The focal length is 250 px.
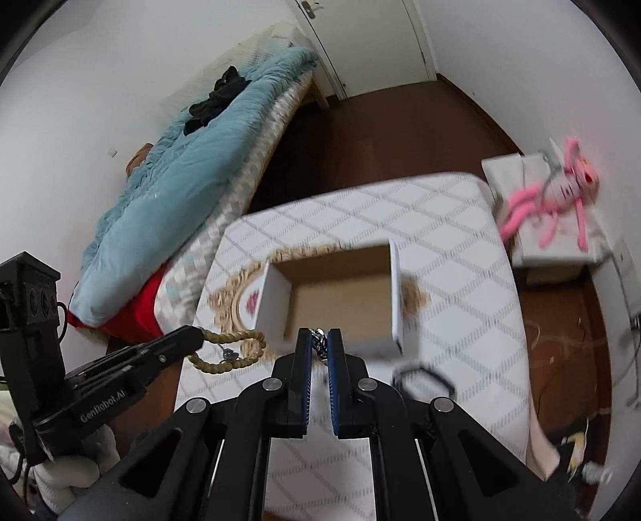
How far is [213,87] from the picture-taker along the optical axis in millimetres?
1615

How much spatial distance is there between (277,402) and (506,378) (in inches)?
10.94

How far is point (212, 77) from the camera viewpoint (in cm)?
152.7

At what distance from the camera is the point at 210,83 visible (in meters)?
1.583

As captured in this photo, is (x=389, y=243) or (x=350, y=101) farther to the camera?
(x=350, y=101)

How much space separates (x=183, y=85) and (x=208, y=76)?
28.9 cm

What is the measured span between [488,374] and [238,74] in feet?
6.880

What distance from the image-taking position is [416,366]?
266 millimetres

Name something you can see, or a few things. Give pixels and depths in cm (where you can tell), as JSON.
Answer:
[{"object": "black watch band", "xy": [425, 381]}, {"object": "silver chain bracelet", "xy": [319, 345]}, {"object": "blue duvet", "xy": [180, 188], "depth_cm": 54.7}]

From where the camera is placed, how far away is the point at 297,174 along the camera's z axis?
4.580 ft

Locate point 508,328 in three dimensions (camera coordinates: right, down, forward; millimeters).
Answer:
(234, 69, 232)

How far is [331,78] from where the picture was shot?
165.9cm

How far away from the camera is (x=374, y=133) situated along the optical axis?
1.333 m

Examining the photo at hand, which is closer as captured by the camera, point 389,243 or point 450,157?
point 389,243

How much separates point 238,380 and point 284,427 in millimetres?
336

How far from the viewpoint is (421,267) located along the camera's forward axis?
328mm

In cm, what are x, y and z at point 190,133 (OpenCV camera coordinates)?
(-83.4, -90.5, 126.0)

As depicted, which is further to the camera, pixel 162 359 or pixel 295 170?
pixel 295 170
